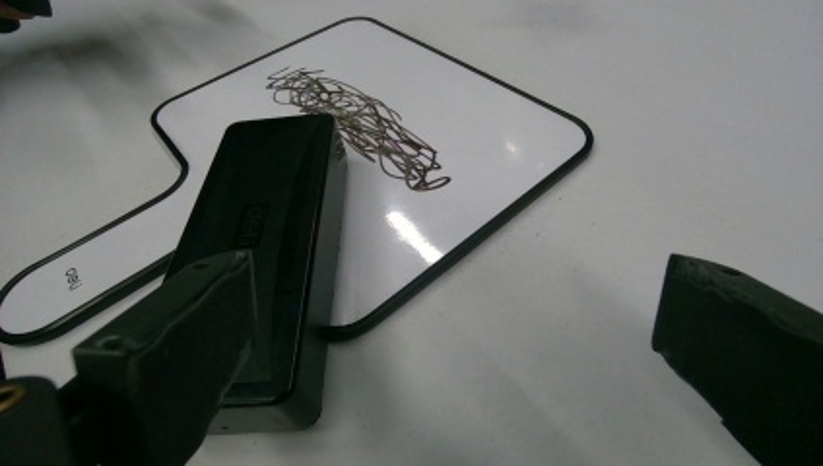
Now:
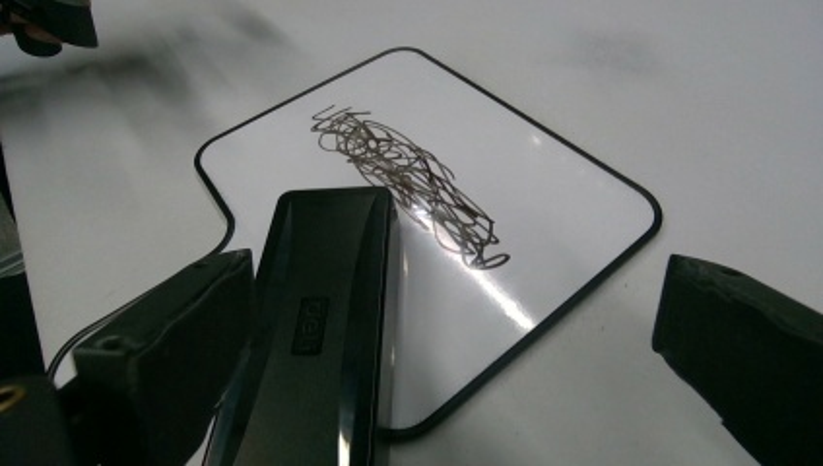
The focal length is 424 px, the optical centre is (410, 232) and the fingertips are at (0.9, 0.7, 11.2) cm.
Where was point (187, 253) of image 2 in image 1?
[141, 197]
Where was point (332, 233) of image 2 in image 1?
[275, 152]
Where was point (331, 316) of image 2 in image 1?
[271, 217]
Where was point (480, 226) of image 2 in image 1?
[423, 156]
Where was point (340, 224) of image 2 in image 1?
[283, 145]
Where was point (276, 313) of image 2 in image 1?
[218, 218]
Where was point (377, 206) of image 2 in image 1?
[319, 129]
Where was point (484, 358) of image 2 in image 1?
[423, 262]
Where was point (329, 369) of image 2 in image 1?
[266, 258]
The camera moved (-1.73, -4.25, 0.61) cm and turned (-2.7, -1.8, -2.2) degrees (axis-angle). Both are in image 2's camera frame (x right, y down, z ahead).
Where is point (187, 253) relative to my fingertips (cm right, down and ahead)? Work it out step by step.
In image 1: (141, 197)
Lens distortion: small
Corrected for the turn = (141, 197) rotated by (2.7, 1.8, 2.2) degrees = (160, 168)
Shift in y = 168 - 253 = -85 px
Pixels from centre = 168 - 232 = -64 px
Depth = (focal length × move down - pixels from centre × move ahead) / shift = (424 × (-4.25) - (-64) × 0.61) / (-85) = (-1802 - (-39.04)) / (-85) = -1762.96 / (-85) = 20.7 cm
Right of the camera = (x - centre x) × depth / focal length = (187 - 410) × 20.7 / 424 = -10.9 cm
Down from the camera = (y - centre y) × depth / focal length = (253 - 232) × 20.7 / 424 = 1.0 cm
From the fingertips = (right, down, depth) - fingertips = (-10.9, 1.0, 20.7) - (0.9, 0.7, 11.2) = (-11.8, 0.3, 9.5) cm
Between the fingers? no
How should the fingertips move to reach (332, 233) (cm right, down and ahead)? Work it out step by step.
In image 1: (275, 152)
Lens distortion: small
Corrected for the turn = (275, 152) rotated by (2.7, 1.8, 2.2) degrees = (292, 127)
Shift in y = 127 - 233 = -106 px
Pixels from centre = 127 - 232 = -105 px
Depth = (focal length × move down - pixels from centre × move ahead) / shift = (424 × (-4.25) - (-105) × 0.61) / (-106) = (-1802 - (-64.05)) / (-106) = -1737.95 / (-106) = 16.4 cm
Right of the camera = (x - centre x) × depth / focal length = (332 - 410) × 16.4 / 424 = -3.0 cm
Down from the camera = (y - centre y) × depth / focal length = (233 - 232) × 16.4 / 424 = 0.0 cm
From the fingertips = (right, down, depth) - fingertips = (-3.0, 0.0, 16.4) - (0.9, 0.7, 11.2) = (-3.9, -0.7, 5.2) cm
Between the fingers? no
